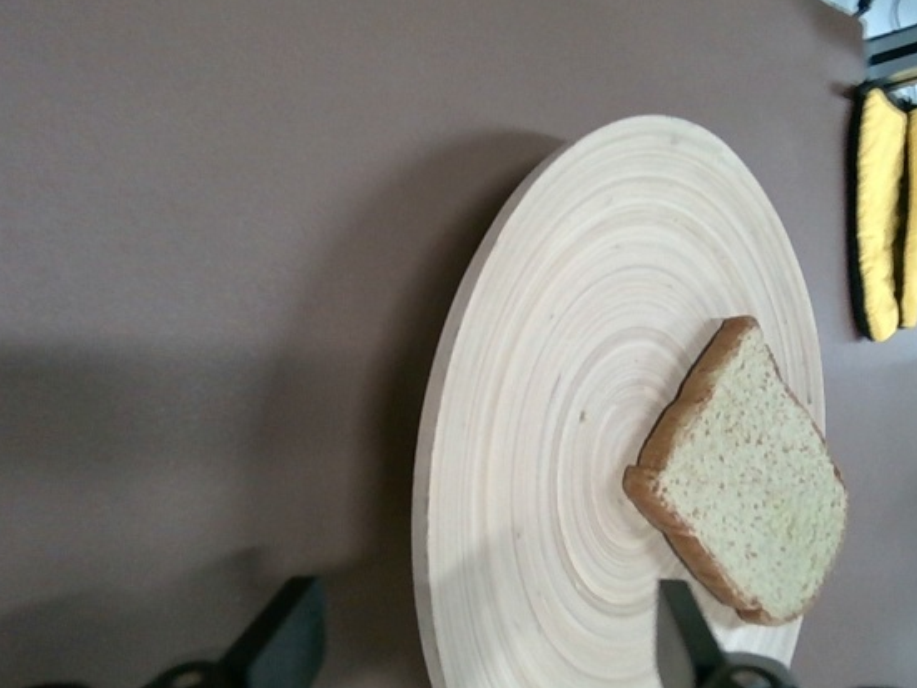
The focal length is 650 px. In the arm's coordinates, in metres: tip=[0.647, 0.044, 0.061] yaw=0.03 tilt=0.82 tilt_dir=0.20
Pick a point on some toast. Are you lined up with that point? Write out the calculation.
Toast: at (749, 475)
Going straight down, the gripper lands at: (433, 606)
Offset right in the image ≈ 0.204 m
Offset up in the image ≈ 0.017 m
Image right, in the arm's axes = (cos(yaw), sin(yaw)) = (cos(0.03), sin(0.03)) = (1.000, 0.030)
Image up, in the arm's axes = (-sin(yaw), cos(yaw)) = (-0.030, 1.000)
Move = offset right × image right + offset up × image up = 0.204 × (1.000, 0.030) + 0.017 × (-0.030, 1.000) = (0.203, 0.023) m
Target = tip + move = (0.647, 0.044) + (0.203, 0.023) = (0.850, 0.067) m
Distance to move = √(0.203² + 0.023²) = 0.204 m
Lined up (within 0.02 m)? 0.204 ≥ 0.02, so no
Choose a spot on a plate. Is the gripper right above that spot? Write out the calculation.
Plate: at (541, 475)
Going straight down, the gripper lands at: (433, 606)
Offset right in the image ≈ 0.071 m
Offset up in the image ≈ 0.029 m
Image right, in the arm's axes = (cos(yaw), sin(yaw)) = (cos(0.03), sin(0.03)) = (1.000, 0.030)
Image up, in the arm's axes = (-sin(yaw), cos(yaw)) = (-0.030, 1.000)
Move = offset right × image right + offset up × image up = 0.071 × (1.000, 0.030) + 0.029 × (-0.030, 1.000) = (0.070, 0.031) m
Target = tip + move = (0.647, 0.044) + (0.070, 0.031) = (0.717, 0.075) m
Distance to move = √(0.070² + 0.031²) = 0.077 m
Lined up (within 0.02 m)? 0.077 ≥ 0.02, so no
